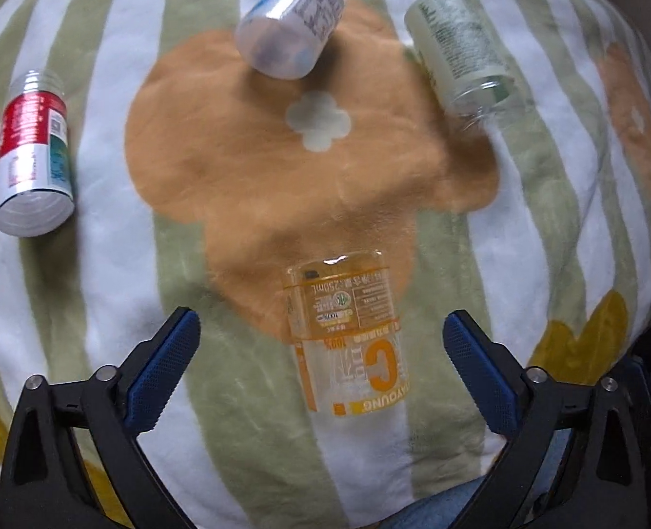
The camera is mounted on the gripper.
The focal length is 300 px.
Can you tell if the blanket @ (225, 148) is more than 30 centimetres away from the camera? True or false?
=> false
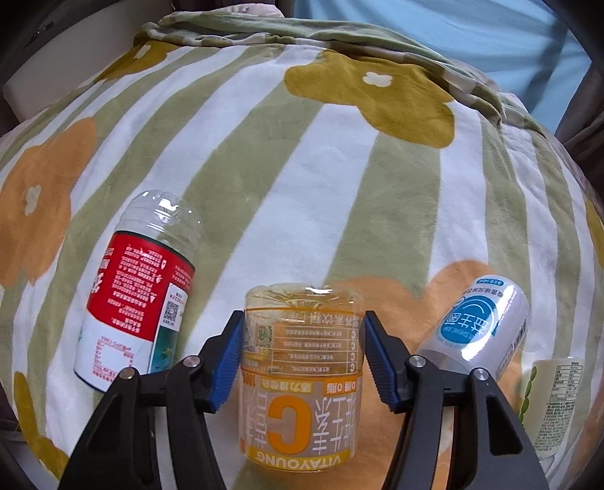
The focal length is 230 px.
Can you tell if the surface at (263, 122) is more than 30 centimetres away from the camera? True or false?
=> false
